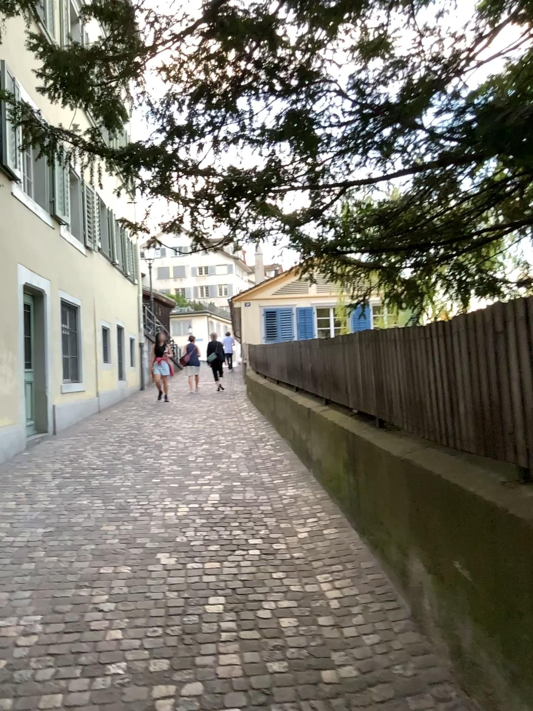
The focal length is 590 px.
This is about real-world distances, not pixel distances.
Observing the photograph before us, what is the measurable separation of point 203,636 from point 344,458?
1838 millimetres

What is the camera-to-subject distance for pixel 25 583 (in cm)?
340

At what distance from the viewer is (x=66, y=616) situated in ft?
9.82

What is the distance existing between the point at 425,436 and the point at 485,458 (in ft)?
2.28

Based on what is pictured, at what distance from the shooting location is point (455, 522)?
2309 millimetres

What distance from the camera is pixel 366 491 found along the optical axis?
3.72m

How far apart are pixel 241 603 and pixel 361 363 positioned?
71.7 inches

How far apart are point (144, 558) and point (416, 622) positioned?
1798 mm

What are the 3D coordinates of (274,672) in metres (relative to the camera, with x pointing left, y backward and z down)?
(-0.04, -2.51, 1.37)

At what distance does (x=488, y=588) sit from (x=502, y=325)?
916mm

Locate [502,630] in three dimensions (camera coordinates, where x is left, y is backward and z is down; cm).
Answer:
(-77, -191, 91)

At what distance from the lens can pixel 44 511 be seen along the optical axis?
4.68 meters

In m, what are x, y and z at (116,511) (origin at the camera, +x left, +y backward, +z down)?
(1.19, -4.72, 1.30)

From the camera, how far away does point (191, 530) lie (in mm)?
4289

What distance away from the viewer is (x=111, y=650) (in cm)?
268

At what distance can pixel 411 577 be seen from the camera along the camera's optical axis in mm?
2879

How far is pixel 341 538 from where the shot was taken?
3996 mm
